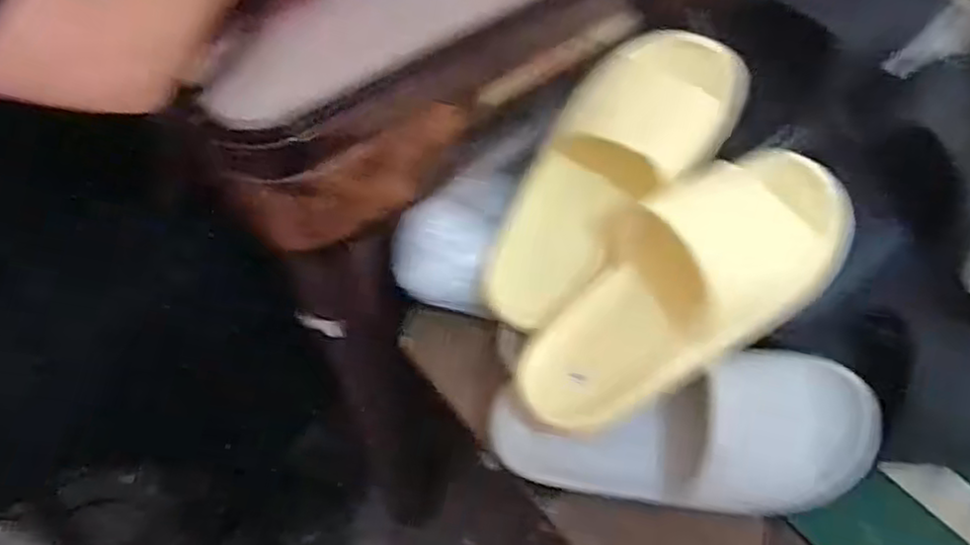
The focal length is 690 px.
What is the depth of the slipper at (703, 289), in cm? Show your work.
Opposite edges: (513, 383), (844, 188)
Actual size across the line of sight ~ 25.8 cm
Apparent size = sqrt((844 - 513)**2 + (383 - 188)**2) = 384 px
Distance from the camera = focal length * actual size / apparent size = 690 * 25.8 / 384 = 46.4 cm
